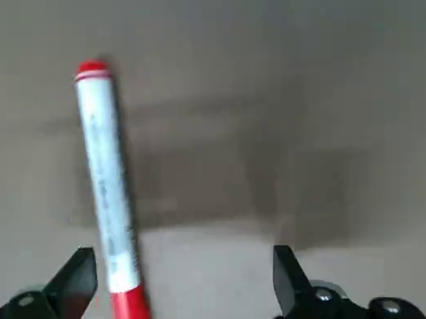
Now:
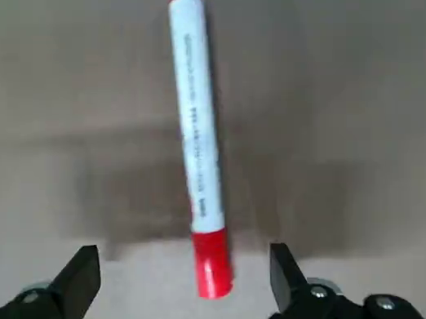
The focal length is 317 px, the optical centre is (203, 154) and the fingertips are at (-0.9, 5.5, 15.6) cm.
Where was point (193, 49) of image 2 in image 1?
[98, 125]
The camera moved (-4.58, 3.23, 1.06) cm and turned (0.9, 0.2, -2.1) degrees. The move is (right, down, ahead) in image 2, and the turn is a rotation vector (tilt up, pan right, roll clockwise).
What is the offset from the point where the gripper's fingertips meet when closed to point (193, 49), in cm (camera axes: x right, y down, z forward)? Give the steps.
Same point in image 1: (98, 125)
Lens distortion: small
Corrected for the turn = (98, 125) rotated by (-0.9, -0.2, 2.1) degrees = (98, 126)
Parallax in x = 98 - 193 = -95 px
Pixels from centre = 98 - 203 = -105 px
Depth = (focal length * move right - pixels from centre * move ahead) / parallax = (317 * (-4.58) - (-105) * 1.06) / (-95) = (-1451.86 - (-111.3)) / (-95) = -1340.56 / (-95) = 14.1 cm
Right of the camera = (x - centre x) * depth / focal length = (193 - 203) * 14.1 / 317 = -0.4 cm
Down from the camera = (y - centre y) * depth / focal length = (49 - 154) * 14.1 / 317 = -4.7 cm
From the fingertips = (right, down, depth) - fingertips = (-0.4, -4.7, 14.1) - (-0.9, 5.5, 15.6) = (0.5, -10.2, -1.5) cm
Is that point where the fingertips would close? no
